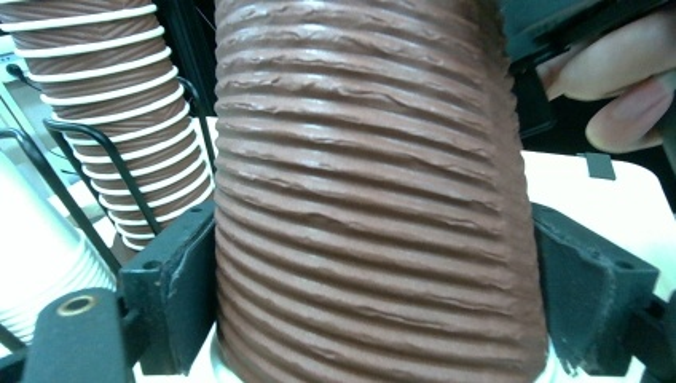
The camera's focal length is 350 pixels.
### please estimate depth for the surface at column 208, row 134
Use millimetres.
Estimated at 287 millimetres.

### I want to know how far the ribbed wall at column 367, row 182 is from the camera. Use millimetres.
Approximately 54 millimetres.

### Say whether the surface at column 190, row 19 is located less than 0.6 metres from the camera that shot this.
No.

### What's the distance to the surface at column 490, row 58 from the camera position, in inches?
About 2.4 inches from the camera.

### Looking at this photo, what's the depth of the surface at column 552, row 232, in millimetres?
Close to 70 millimetres.

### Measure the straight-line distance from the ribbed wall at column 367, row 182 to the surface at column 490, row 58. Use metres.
Close to 0.033 metres.

